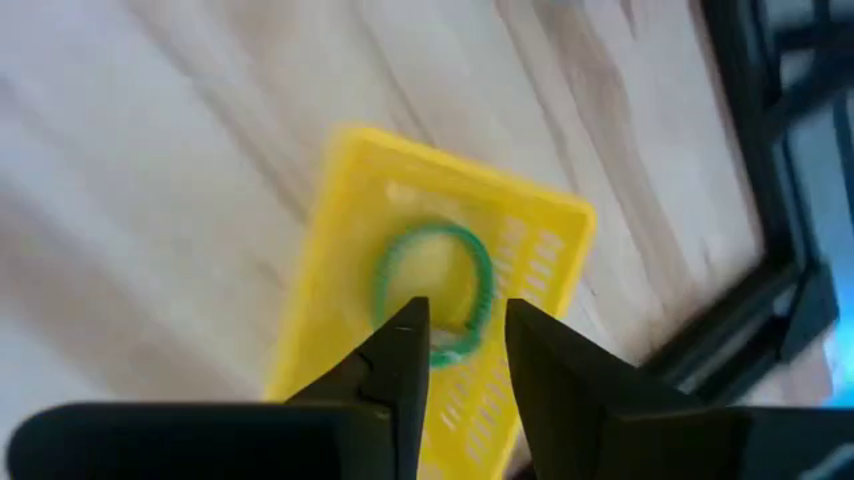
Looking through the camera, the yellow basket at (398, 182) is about 20.5 cm away.
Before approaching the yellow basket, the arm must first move 2.5 cm left and 1.0 cm up.
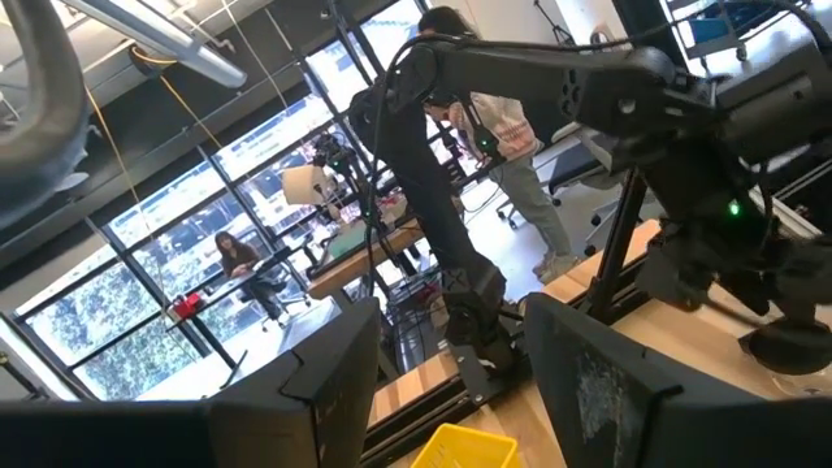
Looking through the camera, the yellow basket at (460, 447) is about 46.9 cm away.
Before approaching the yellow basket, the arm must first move 3.6 cm right and 32.6 cm down.
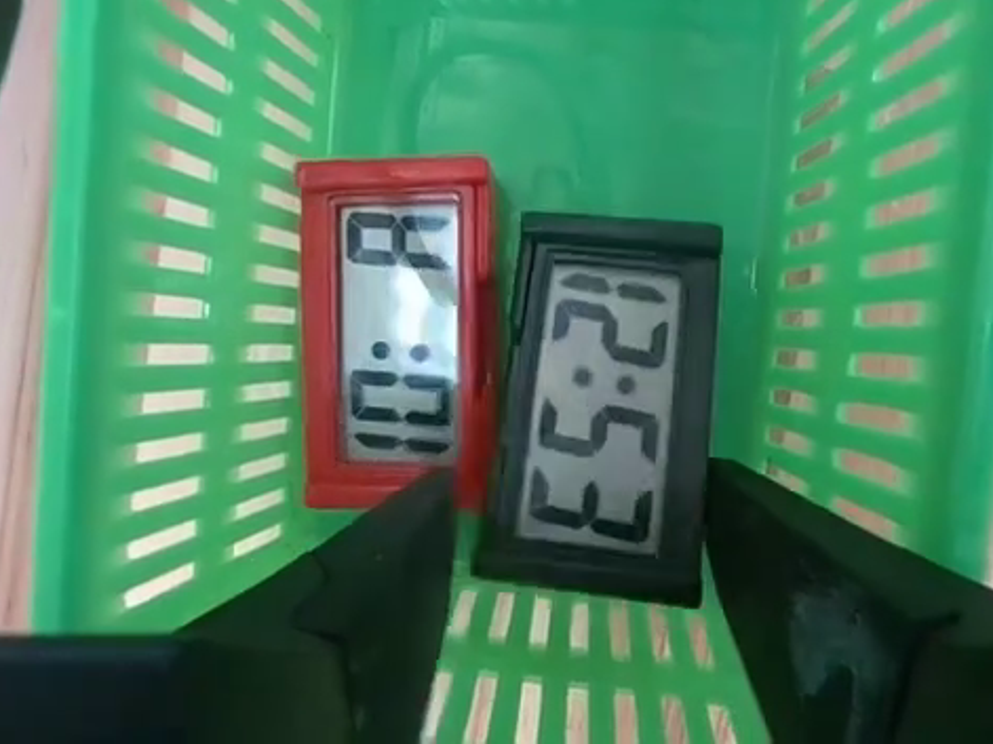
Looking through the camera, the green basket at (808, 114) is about 11.8 cm away.
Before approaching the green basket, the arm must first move 3.9 cm right and 5.7 cm up.
